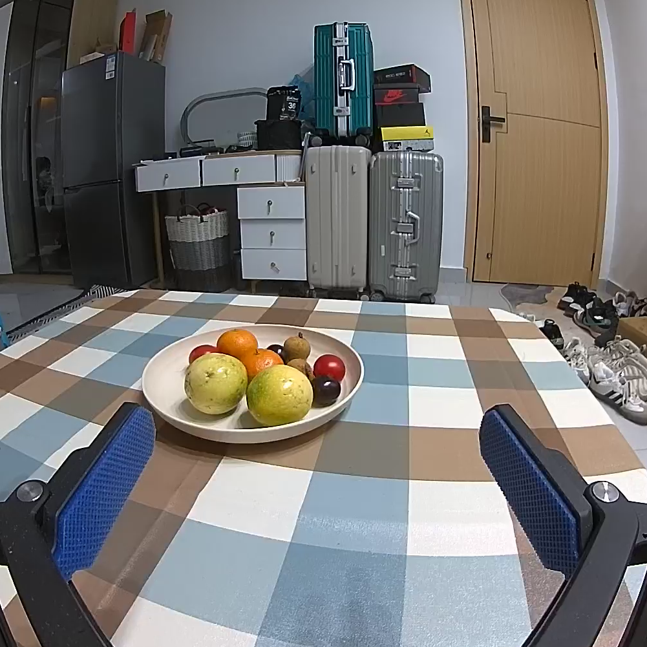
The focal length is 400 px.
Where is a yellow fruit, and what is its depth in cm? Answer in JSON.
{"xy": [216, 384], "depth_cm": 29.7}
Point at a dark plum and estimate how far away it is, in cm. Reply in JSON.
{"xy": [326, 390], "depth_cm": 32.9}
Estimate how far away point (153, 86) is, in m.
2.158
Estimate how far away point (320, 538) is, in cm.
20.0
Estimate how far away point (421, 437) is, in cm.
29.1
